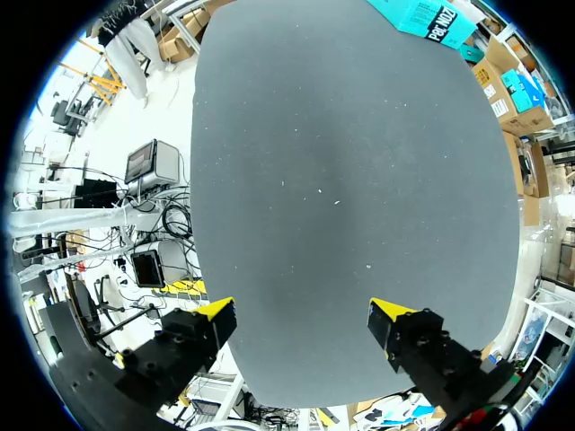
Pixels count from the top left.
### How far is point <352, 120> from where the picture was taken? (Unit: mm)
232 millimeters, roughly.

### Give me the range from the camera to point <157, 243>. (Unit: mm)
Roughly 748 millimeters.

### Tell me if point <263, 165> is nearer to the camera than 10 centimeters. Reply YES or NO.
NO.

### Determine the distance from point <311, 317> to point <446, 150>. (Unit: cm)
~34.5 centimeters

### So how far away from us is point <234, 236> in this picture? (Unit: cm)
25.3 centimeters from the camera.

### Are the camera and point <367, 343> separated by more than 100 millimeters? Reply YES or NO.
YES.

